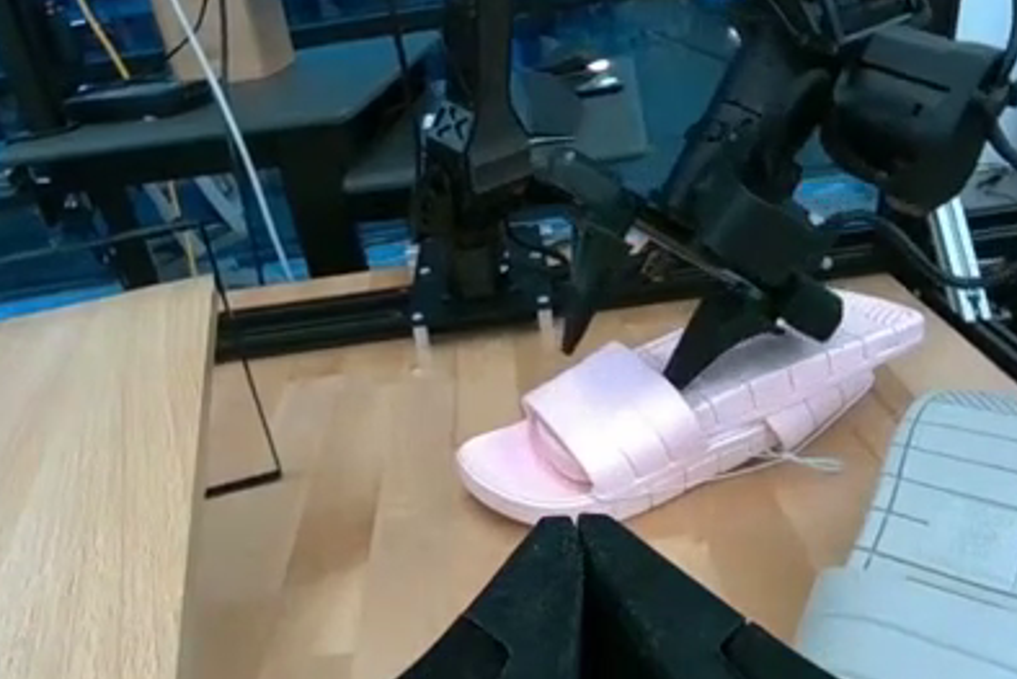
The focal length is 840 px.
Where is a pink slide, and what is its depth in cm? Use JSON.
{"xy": [623, 440], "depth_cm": 46.8}
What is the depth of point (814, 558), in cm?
43.2
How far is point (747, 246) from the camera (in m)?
0.428
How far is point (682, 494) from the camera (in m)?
0.494
